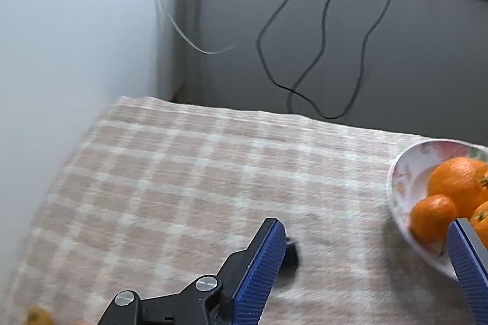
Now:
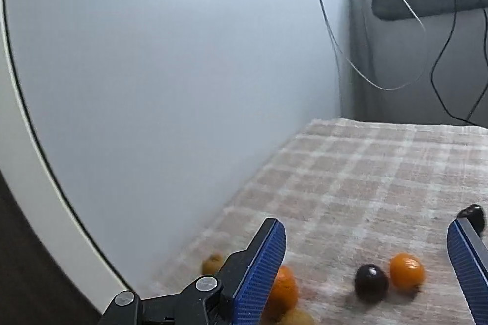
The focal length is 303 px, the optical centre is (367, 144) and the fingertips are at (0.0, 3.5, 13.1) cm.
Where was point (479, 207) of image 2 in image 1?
[292, 233]
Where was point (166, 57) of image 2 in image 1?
out of view
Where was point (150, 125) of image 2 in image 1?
out of view
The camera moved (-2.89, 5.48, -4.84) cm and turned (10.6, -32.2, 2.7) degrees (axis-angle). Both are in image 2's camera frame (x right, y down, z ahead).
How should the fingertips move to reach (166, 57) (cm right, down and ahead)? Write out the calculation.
Match in image 1: out of view, so can't triangulate
Depth ≈ 23.4 cm
Right of the camera ≈ -19.2 cm
Down from the camera ≈ -8.3 cm
From the fingertips = (right, down, depth) - fingertips = (-19.2, -8.3, 23.4) - (0.0, 3.5, 13.1) = (-19.2, -11.8, 10.3) cm
Would closing now pinch that exact spot? no
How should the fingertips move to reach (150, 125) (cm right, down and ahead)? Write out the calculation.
Match in image 1: out of view, so can't triangulate
Depth ≈ 22.6 cm
Right of the camera ≈ -19.8 cm
Down from the camera ≈ -1.8 cm
From the fingertips = (right, down, depth) - fingertips = (-19.8, -1.8, 22.6) - (0.0, 3.5, 13.1) = (-19.8, -5.3, 9.5) cm
Would closing now pinch that exact spot? no
